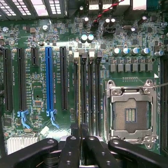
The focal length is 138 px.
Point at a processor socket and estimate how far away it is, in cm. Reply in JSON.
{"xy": [130, 113], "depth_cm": 19.9}
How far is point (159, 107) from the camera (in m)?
0.201
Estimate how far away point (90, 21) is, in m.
0.198
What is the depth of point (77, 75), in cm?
19.8
